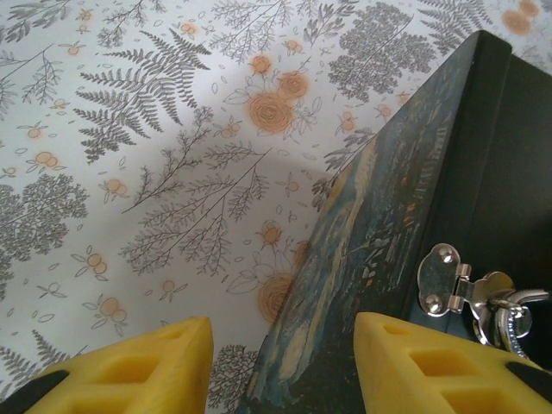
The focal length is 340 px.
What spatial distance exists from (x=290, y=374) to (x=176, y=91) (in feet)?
0.86

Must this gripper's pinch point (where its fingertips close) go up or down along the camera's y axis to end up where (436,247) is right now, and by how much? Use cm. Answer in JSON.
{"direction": "up", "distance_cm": 2.2}

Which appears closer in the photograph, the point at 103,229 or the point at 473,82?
the point at 473,82

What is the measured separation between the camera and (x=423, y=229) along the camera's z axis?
0.11 meters

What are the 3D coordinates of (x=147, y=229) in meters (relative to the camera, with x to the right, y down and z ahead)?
(-0.105, 0.018, 0.266)

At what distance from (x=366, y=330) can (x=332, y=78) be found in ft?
1.03

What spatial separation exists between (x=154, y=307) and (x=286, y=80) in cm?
24.2

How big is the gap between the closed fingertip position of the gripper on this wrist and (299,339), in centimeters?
8.9

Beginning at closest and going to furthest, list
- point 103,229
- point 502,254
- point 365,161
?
point 502,254 < point 365,161 < point 103,229

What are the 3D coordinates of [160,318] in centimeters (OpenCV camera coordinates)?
(-8.8, 8.2, 24.8)

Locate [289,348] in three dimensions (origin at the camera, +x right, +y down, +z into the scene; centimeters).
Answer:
(0.6, 7.7, 18.5)

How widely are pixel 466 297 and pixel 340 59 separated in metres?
0.32

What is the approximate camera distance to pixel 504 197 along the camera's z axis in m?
0.12

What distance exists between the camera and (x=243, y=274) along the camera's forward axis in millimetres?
269

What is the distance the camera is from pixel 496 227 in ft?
0.37

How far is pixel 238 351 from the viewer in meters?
0.25

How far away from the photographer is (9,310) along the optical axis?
233 millimetres

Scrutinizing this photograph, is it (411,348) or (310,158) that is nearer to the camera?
(411,348)

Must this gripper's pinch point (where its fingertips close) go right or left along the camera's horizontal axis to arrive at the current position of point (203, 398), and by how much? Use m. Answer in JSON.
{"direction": "left", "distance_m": 0.021}

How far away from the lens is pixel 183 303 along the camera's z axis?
9.99 inches

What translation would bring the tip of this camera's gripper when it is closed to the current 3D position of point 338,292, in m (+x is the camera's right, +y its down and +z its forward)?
(0.025, 0.004, 0.058)

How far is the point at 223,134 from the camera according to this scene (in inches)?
12.04

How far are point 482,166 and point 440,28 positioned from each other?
1.219 ft

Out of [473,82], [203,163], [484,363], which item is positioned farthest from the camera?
[203,163]

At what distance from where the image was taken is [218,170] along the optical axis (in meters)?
0.29

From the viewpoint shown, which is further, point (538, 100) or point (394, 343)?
point (538, 100)

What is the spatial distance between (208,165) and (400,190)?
193mm
